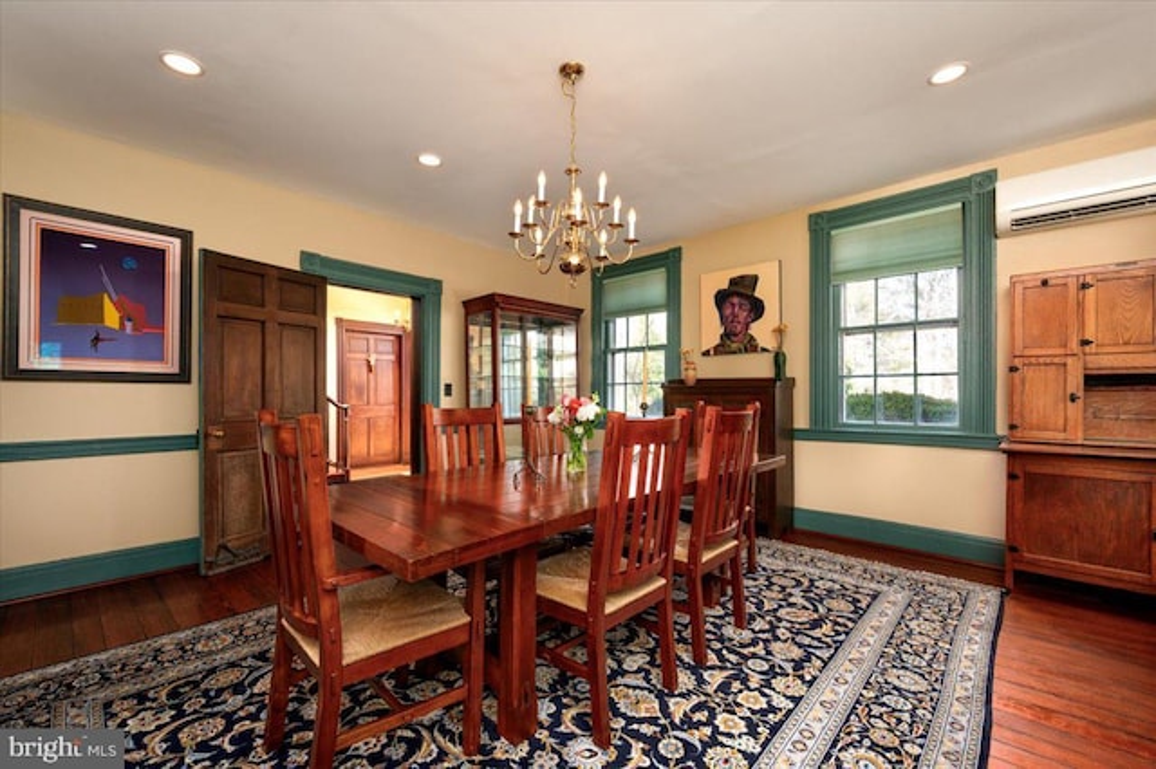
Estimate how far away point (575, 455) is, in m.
2.445
